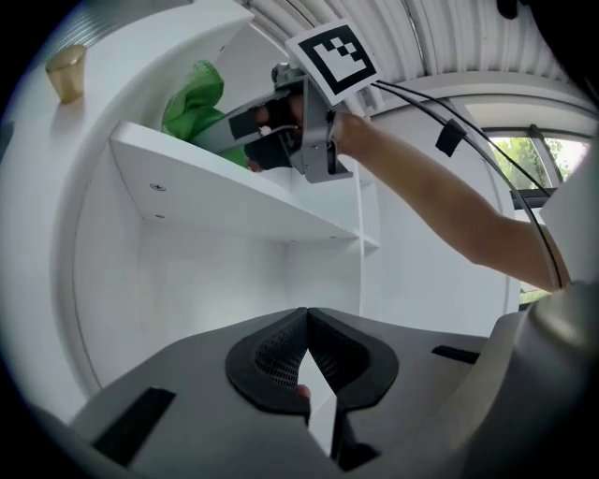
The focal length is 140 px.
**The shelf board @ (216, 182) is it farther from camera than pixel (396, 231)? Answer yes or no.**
no

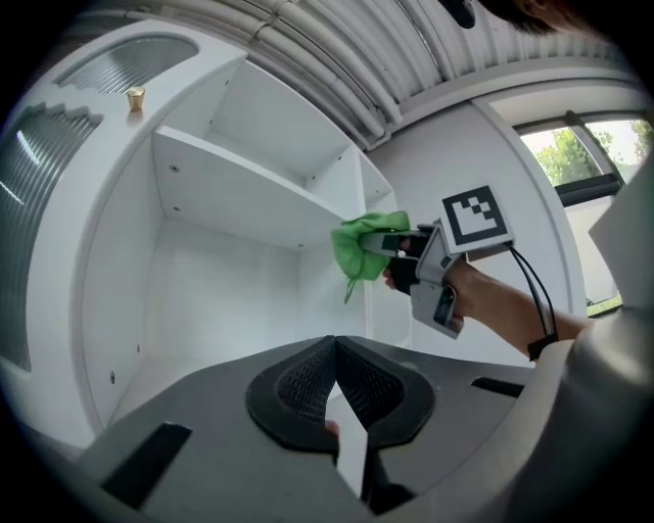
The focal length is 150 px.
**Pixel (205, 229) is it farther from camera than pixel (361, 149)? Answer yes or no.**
no

